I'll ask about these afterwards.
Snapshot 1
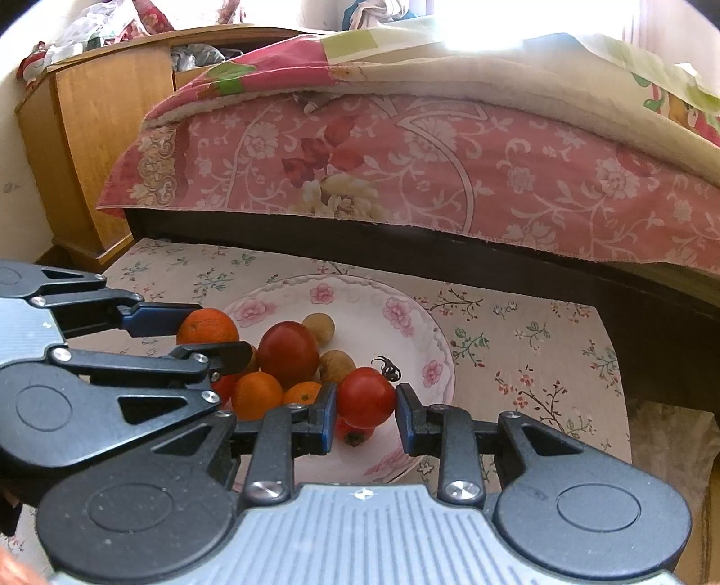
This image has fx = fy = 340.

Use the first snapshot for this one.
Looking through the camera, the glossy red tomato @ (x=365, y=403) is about 5 inches away.
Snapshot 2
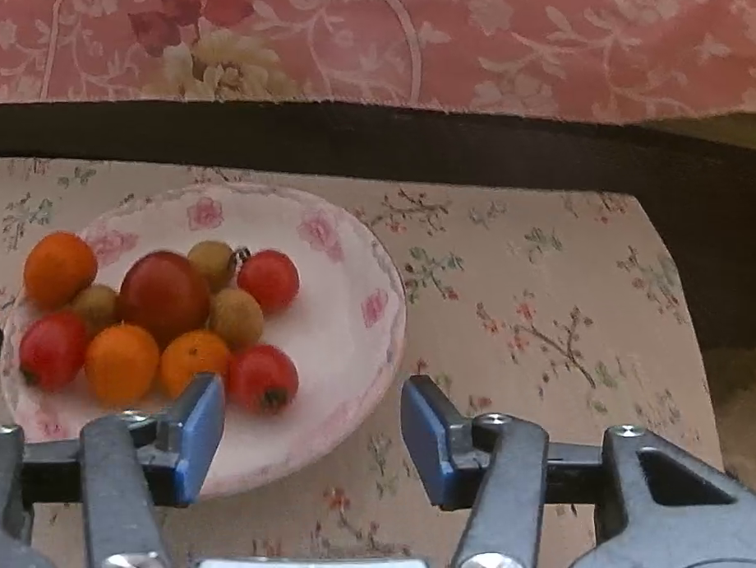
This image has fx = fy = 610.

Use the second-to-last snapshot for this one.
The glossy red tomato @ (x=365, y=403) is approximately 1 inch in width.
